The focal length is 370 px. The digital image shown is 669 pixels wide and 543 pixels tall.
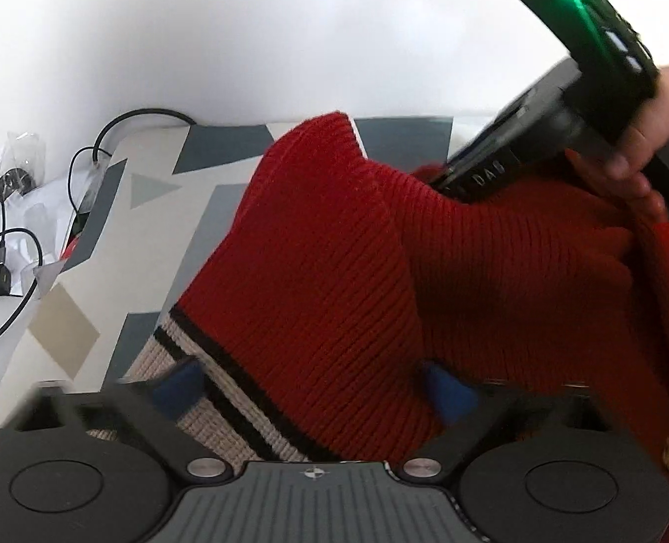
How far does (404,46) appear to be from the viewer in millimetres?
318

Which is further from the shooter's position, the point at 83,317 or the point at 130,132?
the point at 130,132

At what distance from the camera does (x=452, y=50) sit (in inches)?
12.59

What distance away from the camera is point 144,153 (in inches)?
13.13

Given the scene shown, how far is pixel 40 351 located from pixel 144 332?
87 millimetres

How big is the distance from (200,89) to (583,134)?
35.2cm

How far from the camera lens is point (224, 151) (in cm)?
33.7

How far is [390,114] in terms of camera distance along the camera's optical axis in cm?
37.5

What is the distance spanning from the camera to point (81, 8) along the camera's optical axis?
23.8 cm

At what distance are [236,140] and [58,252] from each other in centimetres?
21.5

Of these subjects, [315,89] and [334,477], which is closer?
[334,477]

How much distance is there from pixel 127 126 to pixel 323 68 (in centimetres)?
22.9

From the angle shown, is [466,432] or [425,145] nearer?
[466,432]

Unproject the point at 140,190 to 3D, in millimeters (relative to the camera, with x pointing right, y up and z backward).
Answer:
(-183, 78, -307)

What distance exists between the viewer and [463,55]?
1.062 feet

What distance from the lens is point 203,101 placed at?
0.35 m

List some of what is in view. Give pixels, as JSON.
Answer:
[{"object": "red ribbed knit sweater", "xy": [410, 252]}, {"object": "cloth", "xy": [320, 275]}]

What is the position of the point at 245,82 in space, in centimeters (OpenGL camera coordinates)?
(-9.1, 19.7, -33.8)
